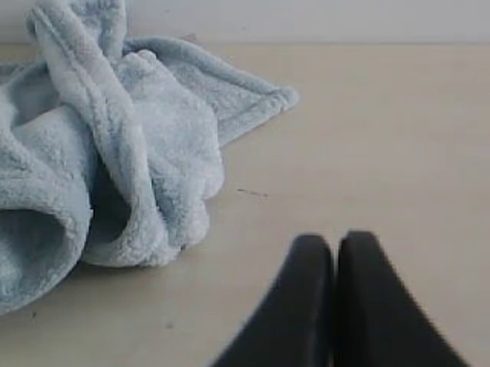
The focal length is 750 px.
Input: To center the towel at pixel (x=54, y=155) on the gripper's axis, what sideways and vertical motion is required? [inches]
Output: 5.6 to the left; 3.7 down
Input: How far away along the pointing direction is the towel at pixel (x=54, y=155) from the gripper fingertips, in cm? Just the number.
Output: 24.8
